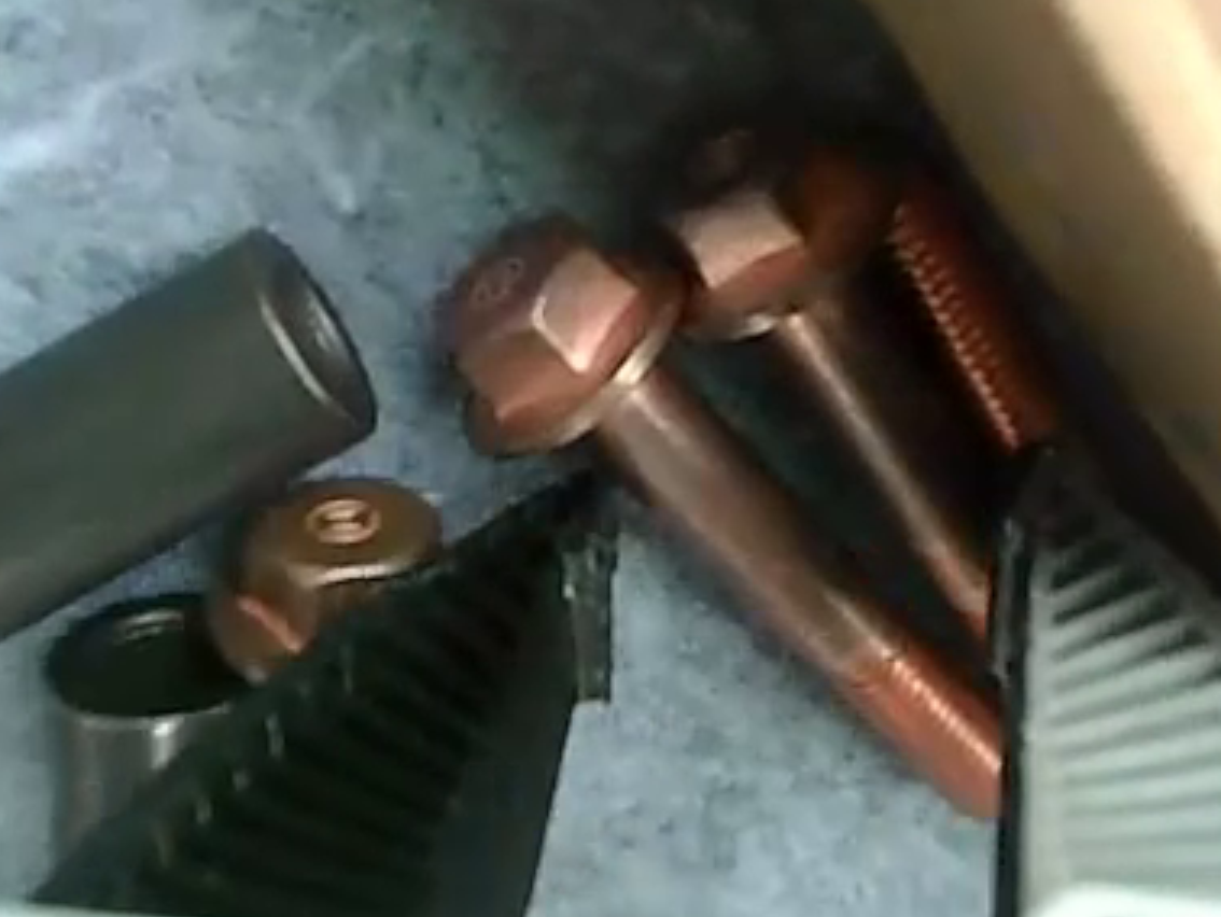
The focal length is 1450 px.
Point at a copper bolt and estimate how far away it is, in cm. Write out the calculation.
Pixel: (337, 540)
Edge pixels: (211, 632), (409, 492)
Size in pixels = sqrt((409 - 211)**2 + (632 - 492)**2) = 242 px
Physical size ~ 1.9 cm
Distance = focal length * physical size / size in pixels = 1450 * 1.9 / 242 = 11.4 cm
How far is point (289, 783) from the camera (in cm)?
9.2
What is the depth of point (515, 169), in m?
0.117
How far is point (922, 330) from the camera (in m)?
0.123
